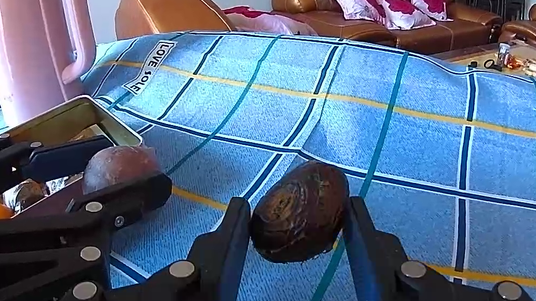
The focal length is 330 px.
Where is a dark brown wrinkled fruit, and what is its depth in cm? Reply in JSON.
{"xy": [297, 217], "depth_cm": 10.6}
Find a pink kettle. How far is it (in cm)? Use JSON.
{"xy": [40, 40], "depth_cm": 31.7}
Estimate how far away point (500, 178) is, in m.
0.236
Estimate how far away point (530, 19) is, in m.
2.719
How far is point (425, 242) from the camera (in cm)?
19.2
